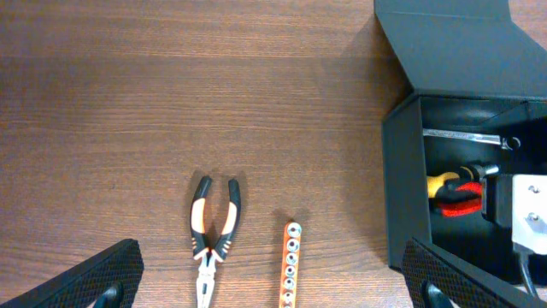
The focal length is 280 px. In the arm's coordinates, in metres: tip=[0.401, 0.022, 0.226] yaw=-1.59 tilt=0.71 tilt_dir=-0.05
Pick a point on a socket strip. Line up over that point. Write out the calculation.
Socket strip: at (293, 229)
Where the gripper would land: (267, 233)
Gap right in the image: about 0.029 m
Gap up in the image: about 0.005 m
Image right, in the arm's axes = (cos(yaw), sin(yaw)) = (cos(-1.59), sin(-1.59)) = (-0.019, -1.000)
Image up, in the arm's axes = (-sin(yaw), cos(yaw)) = (1.000, -0.019)
Move = gap right * image right + gap up * image up = 0.029 * (-0.019, -1.000) + 0.005 * (1.000, -0.019) = (0.004, -0.029) m
Goal = tip + move = (0.401, 0.022) + (0.004, -0.029) = (0.405, -0.007) m
Distance to move = sqrt(0.004^2 + (-0.029)^2) = 0.029 m
Already lined up (within 0.02 m)? 0.029 >= 0.02, so no
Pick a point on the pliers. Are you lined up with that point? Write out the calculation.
Pliers: at (211, 255)
Where the gripper would land: (267, 233)
Gap right in the image: about -0.062 m
Gap up in the image: about -0.023 m
Image right, in the arm's axes = (cos(yaw), sin(yaw)) = (cos(-1.59), sin(-1.59)) = (-0.019, -1.000)
Image up, in the arm's axes = (-sin(yaw), cos(yaw)) = (1.000, -0.019)
Move = gap right * image right + gap up * image up = -0.062 * (-0.019, -1.000) + (-0.023) * (1.000, -0.019) = (-0.022, 0.062) m
Goal = tip + move = (0.401, 0.022) + (-0.022, 0.062) = (0.379, 0.084) m
Distance to move = sqrt((-0.022)^2 + 0.062^2) = 0.066 m
Lined up (within 0.02 m)? 0.066 >= 0.02, so no
